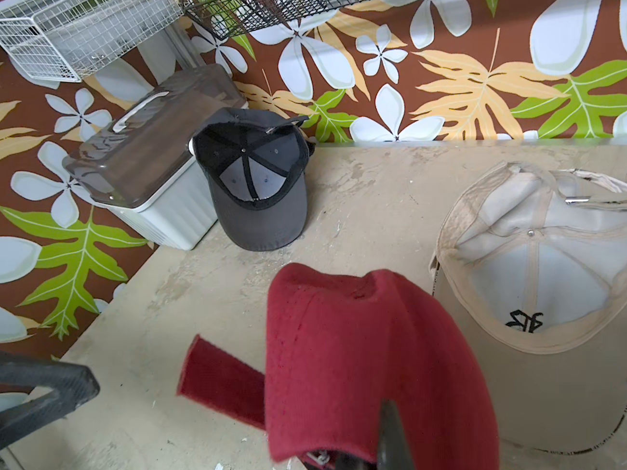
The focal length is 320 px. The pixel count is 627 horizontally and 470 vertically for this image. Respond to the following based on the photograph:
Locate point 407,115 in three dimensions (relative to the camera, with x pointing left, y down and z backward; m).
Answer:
(-0.196, -0.228, -0.644)

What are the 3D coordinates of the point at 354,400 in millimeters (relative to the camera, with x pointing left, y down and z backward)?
(-11, 39, -80)

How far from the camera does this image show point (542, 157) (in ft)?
1.553

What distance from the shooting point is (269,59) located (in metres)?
0.736

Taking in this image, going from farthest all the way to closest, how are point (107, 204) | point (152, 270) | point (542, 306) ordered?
point (152, 270) > point (107, 204) > point (542, 306)

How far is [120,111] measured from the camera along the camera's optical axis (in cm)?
76.7

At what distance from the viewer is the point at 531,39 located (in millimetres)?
437

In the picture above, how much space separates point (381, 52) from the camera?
580 mm

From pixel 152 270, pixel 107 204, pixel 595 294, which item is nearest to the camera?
pixel 595 294

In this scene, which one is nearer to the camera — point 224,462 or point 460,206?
point 460,206

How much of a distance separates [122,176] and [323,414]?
63.3cm

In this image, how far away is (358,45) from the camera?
59.8 cm

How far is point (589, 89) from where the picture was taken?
17.14 inches

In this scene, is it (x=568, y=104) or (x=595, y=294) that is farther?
(x=568, y=104)

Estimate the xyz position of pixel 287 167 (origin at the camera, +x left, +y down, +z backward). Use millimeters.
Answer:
(47, -129, -690)

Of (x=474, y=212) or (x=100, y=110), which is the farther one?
(x=100, y=110)

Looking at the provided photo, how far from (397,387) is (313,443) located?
31mm

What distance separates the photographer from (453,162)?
1.818 ft

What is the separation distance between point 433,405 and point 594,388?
0.237 metres

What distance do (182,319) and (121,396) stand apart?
0.129 meters

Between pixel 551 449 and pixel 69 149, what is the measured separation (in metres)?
0.861

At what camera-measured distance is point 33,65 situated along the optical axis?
0.601 m

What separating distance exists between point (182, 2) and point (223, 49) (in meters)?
0.138
